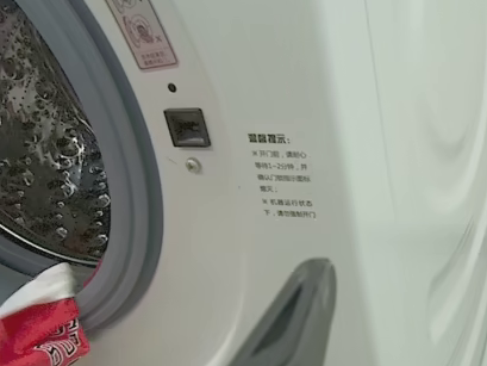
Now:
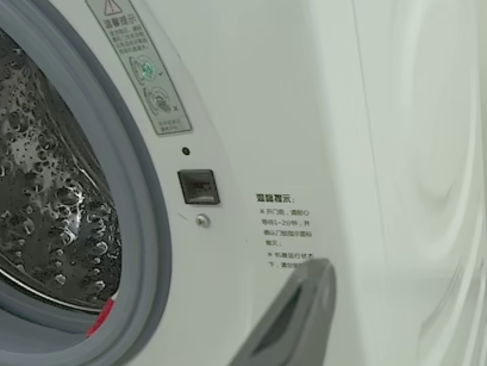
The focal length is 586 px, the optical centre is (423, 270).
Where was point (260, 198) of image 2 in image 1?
[252, 139]
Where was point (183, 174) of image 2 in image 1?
[170, 114]
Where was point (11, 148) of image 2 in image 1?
[7, 96]
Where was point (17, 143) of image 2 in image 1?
[13, 91]
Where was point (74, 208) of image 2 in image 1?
[75, 159]
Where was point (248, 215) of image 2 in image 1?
[240, 158]
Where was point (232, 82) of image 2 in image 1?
[220, 8]
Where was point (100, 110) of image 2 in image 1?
[81, 44]
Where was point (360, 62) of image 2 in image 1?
out of view
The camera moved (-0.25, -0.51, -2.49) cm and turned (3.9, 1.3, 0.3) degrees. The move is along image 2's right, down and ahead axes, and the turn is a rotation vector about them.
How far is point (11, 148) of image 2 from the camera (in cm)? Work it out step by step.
In image 1: (7, 96)
Lens distortion: too large to triangulate
Estimated depth ≈ 66.9 cm
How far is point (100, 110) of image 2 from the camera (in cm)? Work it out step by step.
In image 1: (81, 44)
Lens distortion: small
Corrected for the turn = (81, 44) rotated by (-3.9, -1.3, -0.3) degrees = (70, 88)
Parallax in x = 70 − 100 = -30 px
Pixels from centre = 70 − 423 = -353 px
Depth = (focal length × move right − pixels from centre × move ahead) / parallax = (586 × (-0.25) − (-353) × (-2.49)) / (-30) = (-146.5 − 878.97) / (-30) = -1025.47 / (-30) = 34.2 cm
